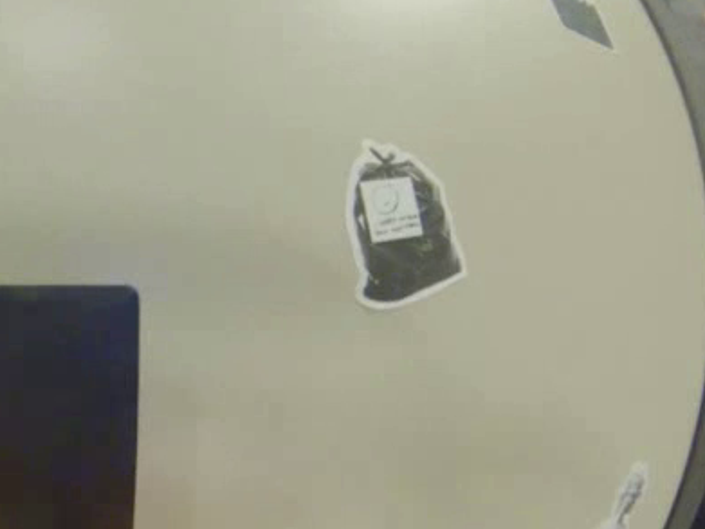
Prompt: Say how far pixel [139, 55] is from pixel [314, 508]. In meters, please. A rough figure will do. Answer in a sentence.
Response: A straight line from pixel [139, 55] to pixel [314, 508] would be 0.15 m long.

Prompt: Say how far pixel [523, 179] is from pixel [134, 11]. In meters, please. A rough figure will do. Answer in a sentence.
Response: A straight line from pixel [523, 179] to pixel [134, 11] would be 0.13 m long.

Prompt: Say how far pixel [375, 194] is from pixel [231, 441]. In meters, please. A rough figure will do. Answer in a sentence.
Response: A straight line from pixel [375, 194] to pixel [231, 441] would be 0.09 m long.

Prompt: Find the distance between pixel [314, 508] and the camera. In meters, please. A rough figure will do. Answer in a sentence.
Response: Pixel [314, 508] has a depth from the camera of 0.15 m.

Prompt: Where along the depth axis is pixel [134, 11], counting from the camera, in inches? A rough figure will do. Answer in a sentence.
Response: The depth of pixel [134, 11] is 6 in.

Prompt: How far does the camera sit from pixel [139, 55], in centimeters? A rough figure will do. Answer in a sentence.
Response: The depth of pixel [139, 55] is 15 cm.

